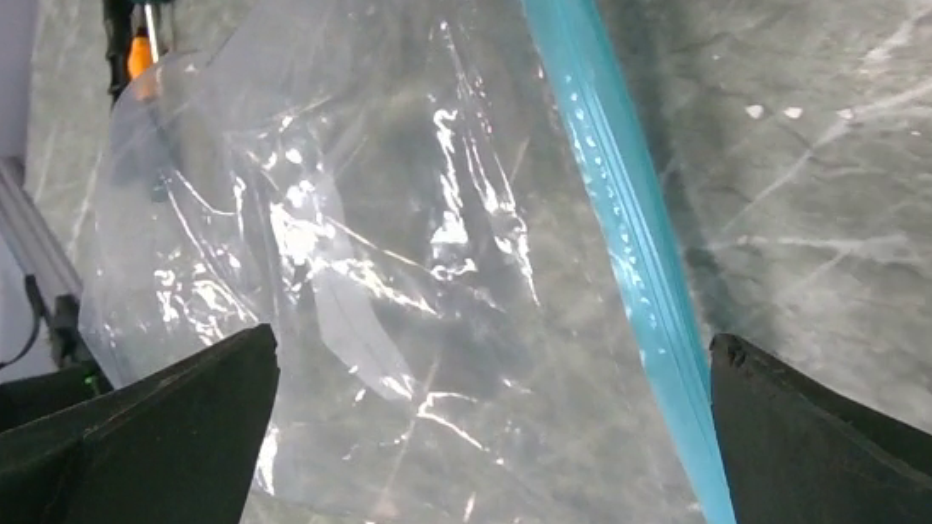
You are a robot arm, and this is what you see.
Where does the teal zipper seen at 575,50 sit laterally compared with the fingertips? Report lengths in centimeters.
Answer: right 2.1
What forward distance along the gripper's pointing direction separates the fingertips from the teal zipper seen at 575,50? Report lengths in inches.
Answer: 3.5
